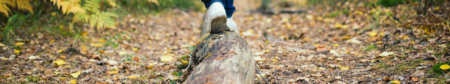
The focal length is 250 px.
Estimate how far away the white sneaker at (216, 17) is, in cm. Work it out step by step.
Edge pixels: (213, 2), (219, 32)
True size parallel to the image plane ≈ 23.5 cm
Size in pixels = √((219 − 213)² + (32 − 2)²) = 31 px
Depth = focal length × true size ÷ size in pixels = 250 × 23.5 ÷ 31 = 189.5 cm
